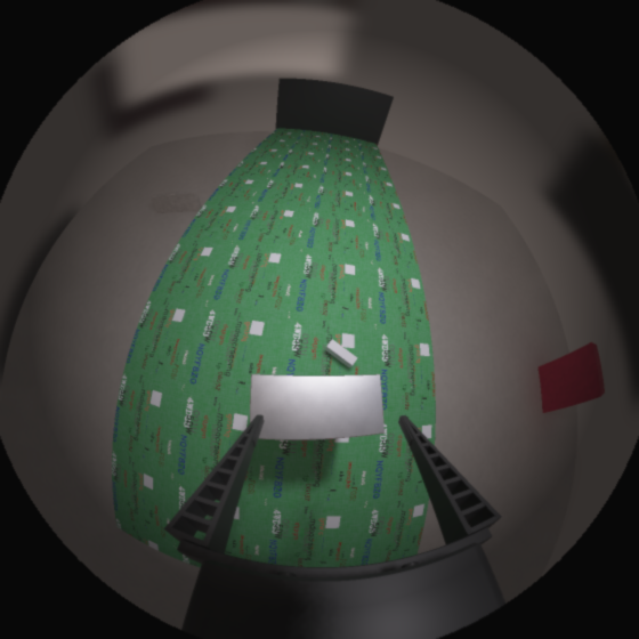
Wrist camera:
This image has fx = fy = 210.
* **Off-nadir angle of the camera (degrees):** 26
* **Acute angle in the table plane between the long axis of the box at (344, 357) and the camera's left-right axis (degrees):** 37
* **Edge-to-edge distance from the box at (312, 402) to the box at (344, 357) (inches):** 2
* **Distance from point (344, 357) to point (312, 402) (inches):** 7
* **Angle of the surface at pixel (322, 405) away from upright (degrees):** 90
